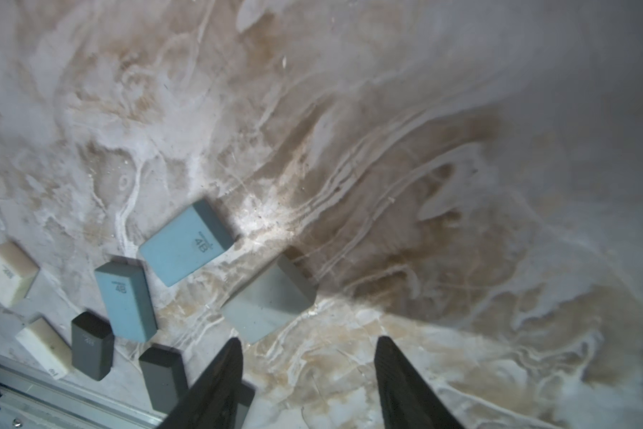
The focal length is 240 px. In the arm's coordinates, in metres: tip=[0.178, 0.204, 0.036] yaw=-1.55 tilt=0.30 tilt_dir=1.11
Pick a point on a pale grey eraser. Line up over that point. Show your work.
Pale grey eraser: at (278, 295)
Spot straight below the gripper: (324, 307)
Offset right in the image ≈ -0.020 m
Offset up in the image ≈ 0.010 m
Image right, in the arm's axes = (cos(yaw), sin(yaw)) = (cos(-1.55), sin(-1.55)) = (0.021, -1.000)
Image up, in the arm's axes = (-sin(yaw), cos(yaw)) = (1.000, 0.021)
Move = offset right × image right + offset up × image up = -0.020 × (0.021, -1.000) + 0.010 × (1.000, 0.021) = (0.010, 0.020) m
Target = tip + move = (0.178, 0.204) + (0.010, 0.020) = (0.188, 0.224) m
Length of the move = √(0.010² + 0.020²) = 0.022 m
Lined up before moving (within 0.02 m)? 0.022 ≥ 0.02, so no
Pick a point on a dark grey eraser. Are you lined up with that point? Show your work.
Dark grey eraser: at (92, 333)
Spot straight below the gripper: (324, 307)
Offset right in the image ≈ -0.151 m
Offset up in the image ≈ -0.042 m
Image right, in the arm's axes = (cos(yaw), sin(yaw)) = (cos(-1.55), sin(-1.55)) = (0.021, -1.000)
Image up, in the arm's axes = (-sin(yaw), cos(yaw)) = (1.000, 0.021)
Move = offset right × image right + offset up × image up = -0.151 × (0.021, -1.000) + (-0.042) × (1.000, 0.021) = (-0.045, 0.150) m
Target = tip + move = (0.178, 0.204) + (-0.045, 0.150) = (0.133, 0.354) m
Length of the move = √((-0.045)² + 0.150²) = 0.157 m
Lined up (within 0.02 m)? 0.157 ≥ 0.02, so no
